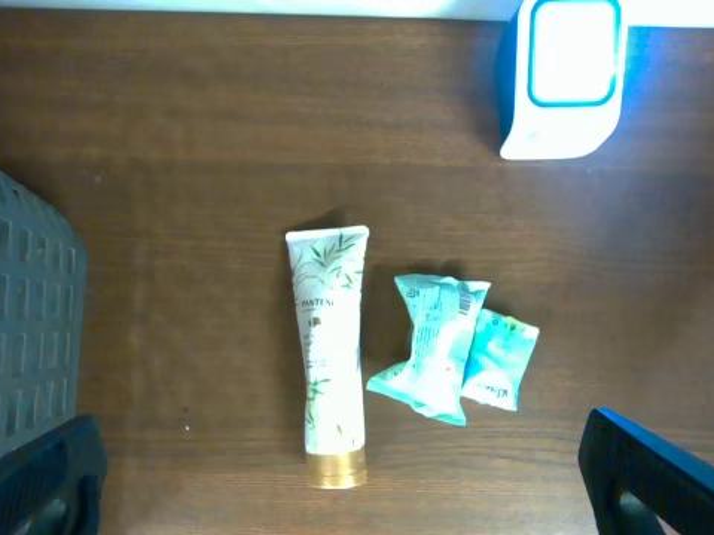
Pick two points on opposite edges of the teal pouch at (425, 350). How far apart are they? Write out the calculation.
Real span ~ 11.2 cm
Opposite edges: (415, 410), (438, 276)
Span in the image = sqrt((438 - 415)**2 + (410 - 276)**2) = 136 px
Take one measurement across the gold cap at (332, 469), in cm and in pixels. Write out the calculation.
Real span ~ 4.5 cm
Opposite edges: (309, 472), (365, 467)
Span in the image = sqrt((365 - 309)**2 + (472 - 467)**2) = 56 px
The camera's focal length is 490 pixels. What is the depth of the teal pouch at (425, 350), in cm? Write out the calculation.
Distance = focal length * real span / span in the image = 490 * 11.2 / 136 = 40.4 cm
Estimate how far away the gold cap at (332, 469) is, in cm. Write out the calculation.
Distance = focal length * real span / span in the image = 490 * 4.5 / 56 = 39.4 cm
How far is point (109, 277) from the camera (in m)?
0.437
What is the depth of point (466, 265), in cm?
44.5
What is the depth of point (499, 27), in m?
0.475
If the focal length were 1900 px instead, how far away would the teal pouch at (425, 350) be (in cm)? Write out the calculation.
Distance = focal length * real span / span in the image = 1900 * 11.2 / 136 = 156.5 cm
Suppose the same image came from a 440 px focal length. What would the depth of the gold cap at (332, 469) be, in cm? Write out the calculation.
Distance = focal length * real span / span in the image = 440 * 4.5 / 56 = 35.4 cm
